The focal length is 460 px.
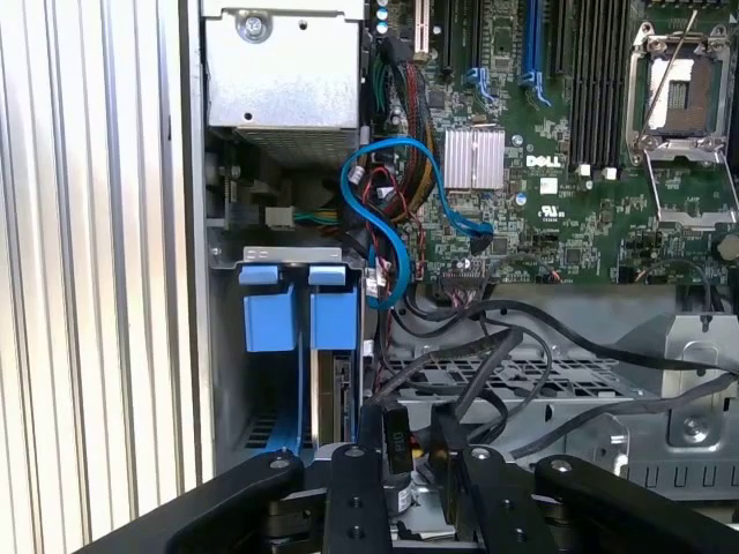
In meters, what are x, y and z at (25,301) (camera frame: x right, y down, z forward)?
(-0.264, 0.014, 0.349)

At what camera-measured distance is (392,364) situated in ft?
1.162

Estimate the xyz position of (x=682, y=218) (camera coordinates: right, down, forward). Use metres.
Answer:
(0.223, -0.046, 0.321)

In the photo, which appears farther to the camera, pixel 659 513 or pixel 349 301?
pixel 349 301

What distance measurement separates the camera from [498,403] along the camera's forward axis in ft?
0.914

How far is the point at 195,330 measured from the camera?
0.196m

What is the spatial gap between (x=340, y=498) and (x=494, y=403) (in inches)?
8.22

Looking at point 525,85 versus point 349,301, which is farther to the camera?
point 525,85

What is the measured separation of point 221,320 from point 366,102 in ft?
0.566

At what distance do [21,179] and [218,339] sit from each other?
0.803ft

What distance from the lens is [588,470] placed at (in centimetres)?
10.2

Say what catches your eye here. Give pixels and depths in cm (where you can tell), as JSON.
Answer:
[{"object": "motherboard", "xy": [554, 173], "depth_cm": 34.4}, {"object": "looped blue cable", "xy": [400, 255]}, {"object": "disk", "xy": [333, 329], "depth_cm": 20.9}, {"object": "small black plug", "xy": [395, 439]}]

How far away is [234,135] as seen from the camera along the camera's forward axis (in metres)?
0.209

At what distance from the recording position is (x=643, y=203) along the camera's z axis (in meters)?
0.353

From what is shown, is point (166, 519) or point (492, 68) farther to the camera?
point (492, 68)

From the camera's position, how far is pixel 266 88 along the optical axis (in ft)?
0.616

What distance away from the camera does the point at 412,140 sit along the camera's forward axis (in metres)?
0.230

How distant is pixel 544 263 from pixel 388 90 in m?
0.168
